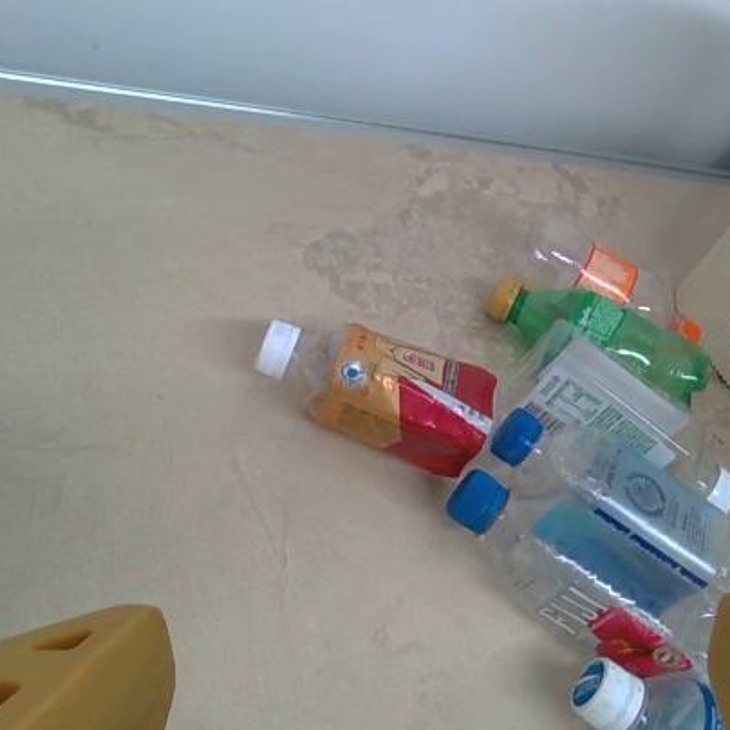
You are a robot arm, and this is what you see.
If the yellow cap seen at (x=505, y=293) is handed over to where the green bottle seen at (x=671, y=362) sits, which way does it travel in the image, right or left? right
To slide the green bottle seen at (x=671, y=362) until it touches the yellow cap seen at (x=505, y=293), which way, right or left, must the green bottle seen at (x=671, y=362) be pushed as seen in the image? left
